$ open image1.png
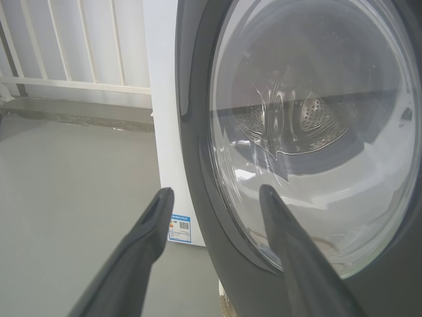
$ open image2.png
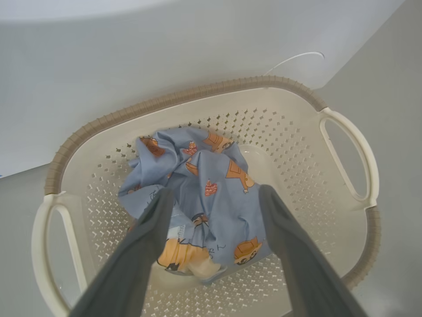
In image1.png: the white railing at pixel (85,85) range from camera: 117.8 centimetres
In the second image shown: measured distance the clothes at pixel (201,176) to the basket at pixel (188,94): 8.5 centimetres
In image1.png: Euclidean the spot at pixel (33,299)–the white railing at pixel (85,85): 102.8 centimetres
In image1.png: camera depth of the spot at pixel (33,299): 48.6 centimetres
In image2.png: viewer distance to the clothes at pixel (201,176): 22.8 centimetres
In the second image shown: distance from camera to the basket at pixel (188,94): 22.1 centimetres
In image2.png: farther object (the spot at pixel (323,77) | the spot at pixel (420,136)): the spot at pixel (420,136)
